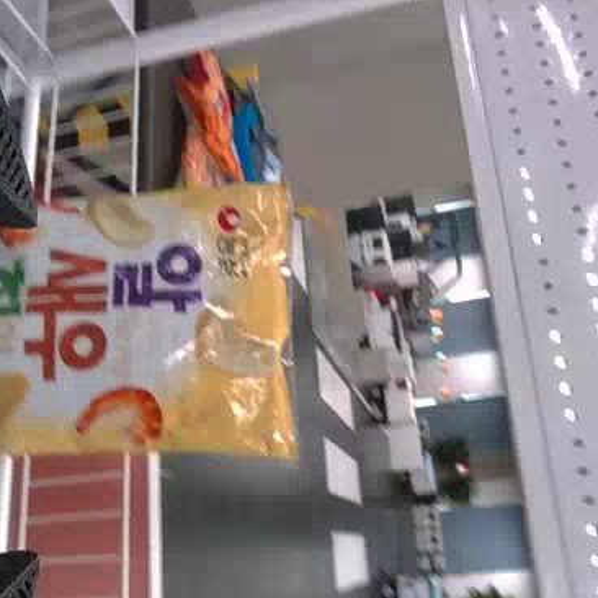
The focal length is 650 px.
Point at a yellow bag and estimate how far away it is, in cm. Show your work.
Position in the image: (124, 324)
Edge pixels: (98, 200), (98, 450)
Apparent size = 450 − 200 = 250 px
Physical size ≈ 15.6 cm
Depth = focal length × physical size / apparent size = 650 × 15.6 / 250 = 40.6 cm
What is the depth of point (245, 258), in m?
0.395
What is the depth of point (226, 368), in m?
0.376
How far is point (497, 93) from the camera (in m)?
0.428
